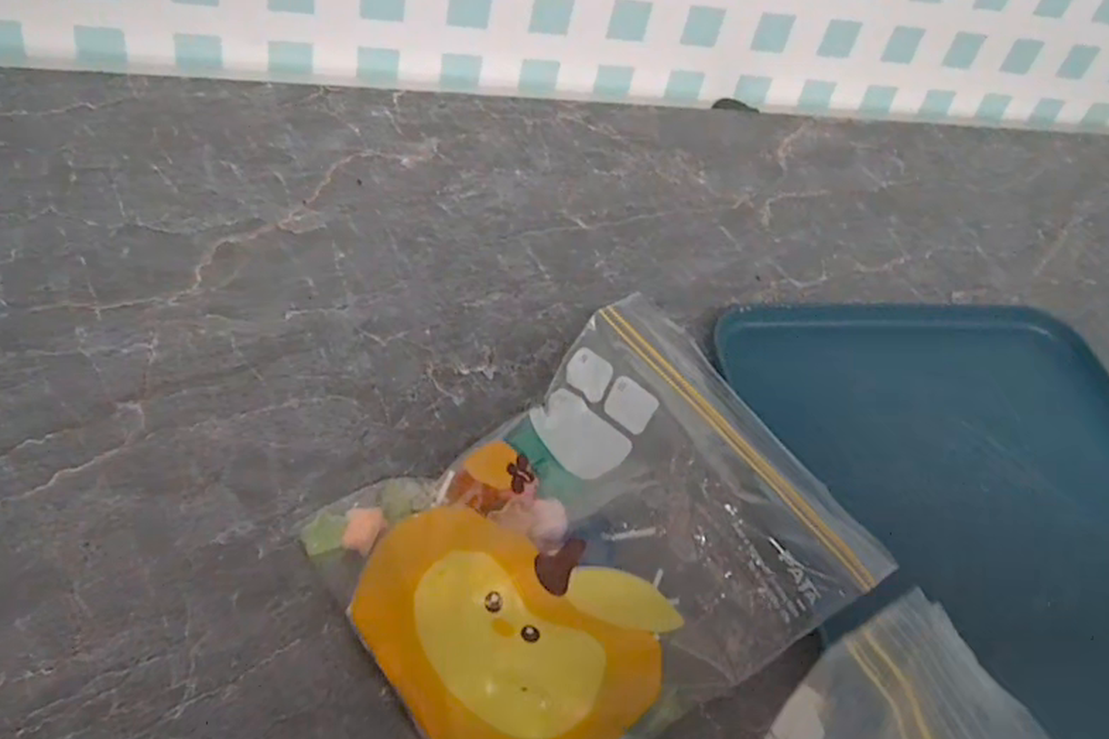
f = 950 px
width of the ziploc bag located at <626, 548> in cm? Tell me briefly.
Looks like 14.1 centimetres.
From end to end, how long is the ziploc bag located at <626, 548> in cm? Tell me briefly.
About 19.9 centimetres, I think.
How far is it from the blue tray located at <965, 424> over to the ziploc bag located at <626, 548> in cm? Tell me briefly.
They're about 26.8 centimetres apart.
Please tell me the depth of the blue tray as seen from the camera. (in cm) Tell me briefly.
56.2 centimetres, roughly.
